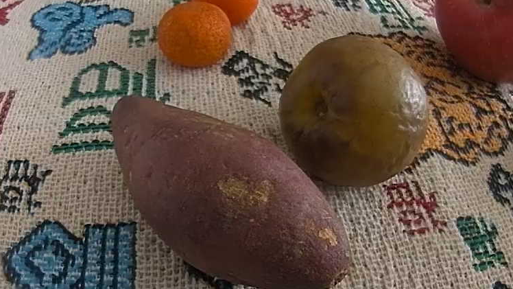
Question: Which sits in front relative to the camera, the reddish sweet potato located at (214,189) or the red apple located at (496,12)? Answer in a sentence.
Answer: Between the reddish sweet potato located at (214,189) and the red apple located at (496,12), the one more in the foreground is the reddish sweet potato.

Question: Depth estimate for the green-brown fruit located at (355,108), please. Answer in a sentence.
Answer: Seen from the camera, the green-brown fruit located at (355,108) lies at a depth of 11.4 cm.

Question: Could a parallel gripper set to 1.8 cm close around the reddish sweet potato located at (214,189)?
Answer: No

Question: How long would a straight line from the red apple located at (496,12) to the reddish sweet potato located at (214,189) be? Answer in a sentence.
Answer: The estimated distance from the reddish sweet potato located at (214,189) to the red apple located at (496,12) is 15.6 cm.

